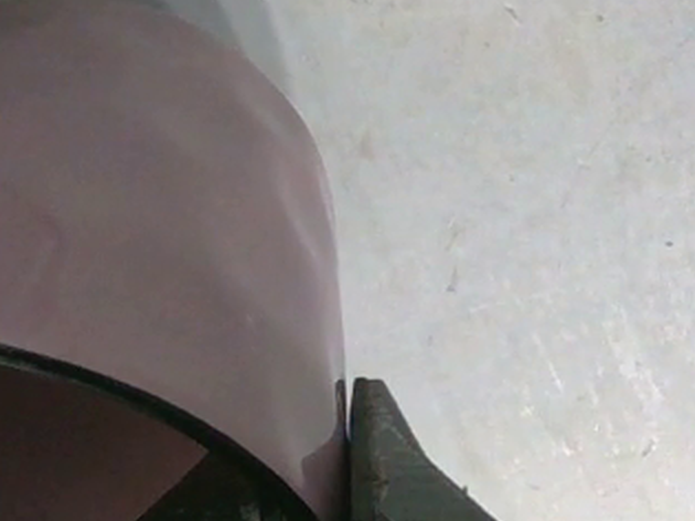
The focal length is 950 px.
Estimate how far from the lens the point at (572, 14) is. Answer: Approximately 17.4 cm.
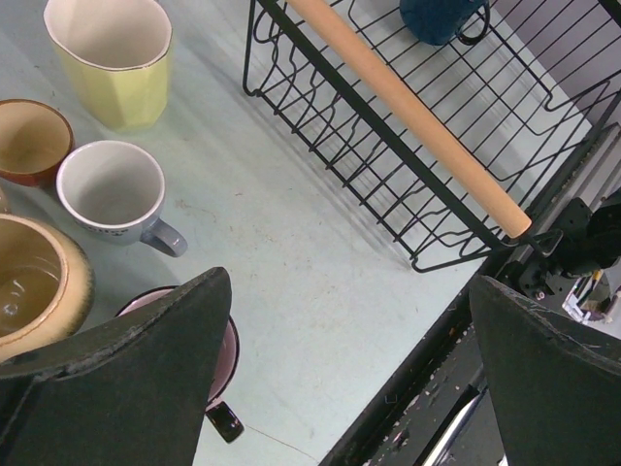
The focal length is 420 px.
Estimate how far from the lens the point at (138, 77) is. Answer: Approximately 32.8 cm.
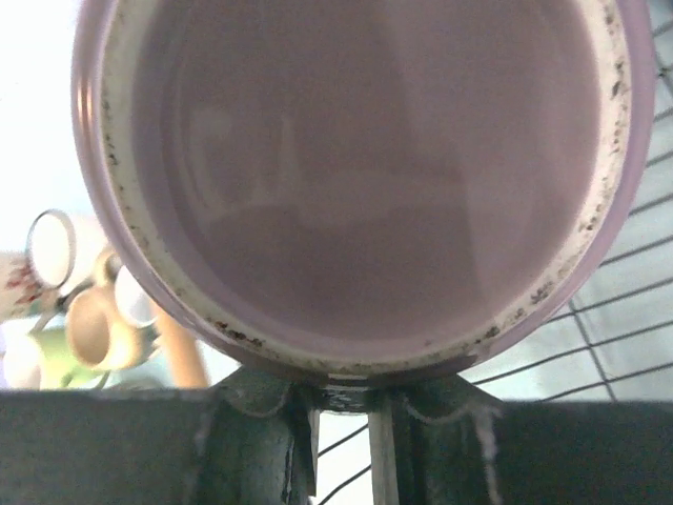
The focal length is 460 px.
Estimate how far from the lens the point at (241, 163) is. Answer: Approximately 8.9 cm.
